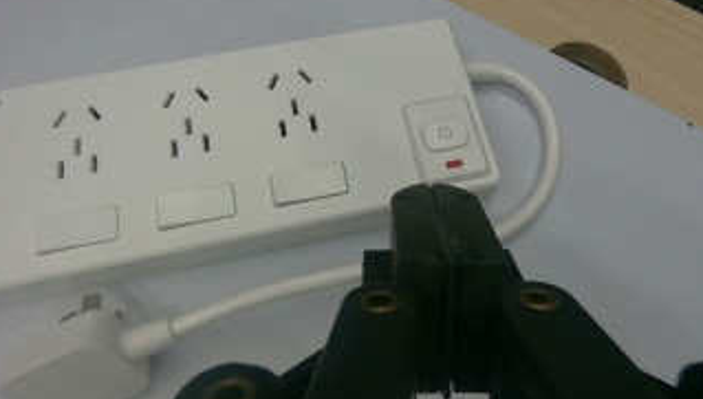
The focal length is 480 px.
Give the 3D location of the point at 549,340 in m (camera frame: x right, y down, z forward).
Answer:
(0.026, 0.019, 0.062)

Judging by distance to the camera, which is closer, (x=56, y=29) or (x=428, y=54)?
(x=428, y=54)

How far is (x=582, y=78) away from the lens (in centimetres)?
23.3

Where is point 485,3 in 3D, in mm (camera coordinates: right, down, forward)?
(81, -118, 282)

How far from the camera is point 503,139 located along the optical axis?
225 millimetres

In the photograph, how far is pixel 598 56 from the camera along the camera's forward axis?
0.27 metres

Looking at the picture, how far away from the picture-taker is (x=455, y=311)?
0.08 meters

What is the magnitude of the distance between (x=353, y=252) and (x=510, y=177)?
0.08 meters

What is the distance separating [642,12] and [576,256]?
7.02 inches

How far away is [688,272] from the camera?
19.8 centimetres

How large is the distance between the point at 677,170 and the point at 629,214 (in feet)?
0.12

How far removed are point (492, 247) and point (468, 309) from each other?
0.44 inches

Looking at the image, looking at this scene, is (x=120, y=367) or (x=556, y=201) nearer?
(x=120, y=367)

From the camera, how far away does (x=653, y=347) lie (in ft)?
0.62

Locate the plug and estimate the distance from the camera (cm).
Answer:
(76,364), 16.3 cm

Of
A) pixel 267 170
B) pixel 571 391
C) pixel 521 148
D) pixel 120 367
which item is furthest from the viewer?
pixel 521 148

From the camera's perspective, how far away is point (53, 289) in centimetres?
19.6

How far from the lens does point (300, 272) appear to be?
0.671ft

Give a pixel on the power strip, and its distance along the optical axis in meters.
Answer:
(208, 146), 0.201 meters
